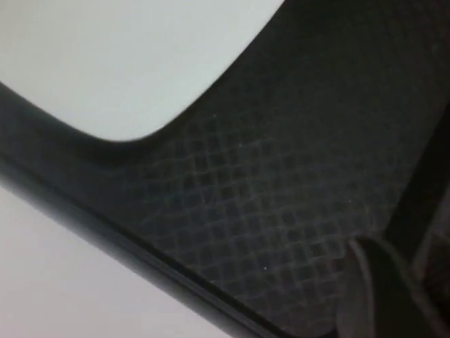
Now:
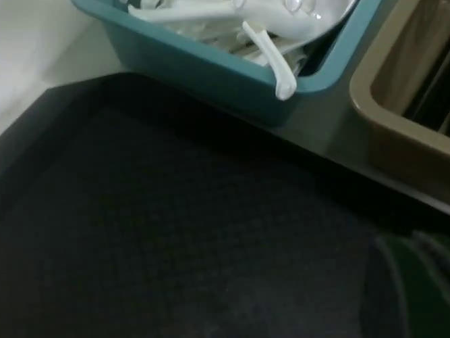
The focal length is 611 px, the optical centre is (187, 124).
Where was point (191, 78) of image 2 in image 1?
out of view
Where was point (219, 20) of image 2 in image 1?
out of view
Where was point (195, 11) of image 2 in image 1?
out of view
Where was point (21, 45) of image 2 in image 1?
out of view
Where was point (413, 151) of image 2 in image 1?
out of view
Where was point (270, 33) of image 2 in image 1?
out of view
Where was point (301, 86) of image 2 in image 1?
out of view
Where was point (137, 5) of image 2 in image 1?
out of view
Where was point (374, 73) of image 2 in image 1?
out of view
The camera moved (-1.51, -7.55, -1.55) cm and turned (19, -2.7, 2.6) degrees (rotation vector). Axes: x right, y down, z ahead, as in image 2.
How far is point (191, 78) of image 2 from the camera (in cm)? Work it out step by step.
Same point in image 1: out of view, so can't triangulate
Depth ≈ 49.4 cm
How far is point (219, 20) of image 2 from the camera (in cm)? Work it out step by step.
Same point in image 1: out of view, so can't triangulate
Depth ≈ 49.3 cm
